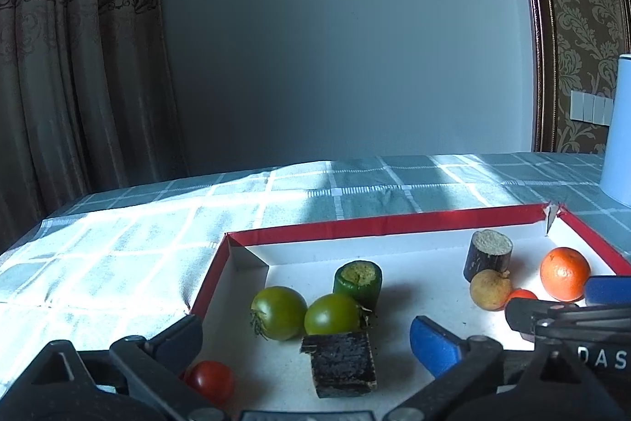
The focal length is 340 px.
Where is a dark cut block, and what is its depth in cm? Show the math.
Position in the image: (343, 366)
Edge pixels: (311, 367), (373, 362)
Span in the image = sqrt((373 - 311)**2 + (367 - 362)**2) = 62 px
Actual span ~ 2.9 cm
Distance = focal length * actual span / span in the image = 340 * 2.9 / 62 = 15.9 cm
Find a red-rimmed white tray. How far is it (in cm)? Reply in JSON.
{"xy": [419, 252], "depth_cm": 28.3}
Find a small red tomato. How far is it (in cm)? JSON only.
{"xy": [211, 378], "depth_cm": 15.4}
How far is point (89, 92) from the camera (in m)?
0.742
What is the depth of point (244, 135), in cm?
114.8
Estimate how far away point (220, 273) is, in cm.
25.0
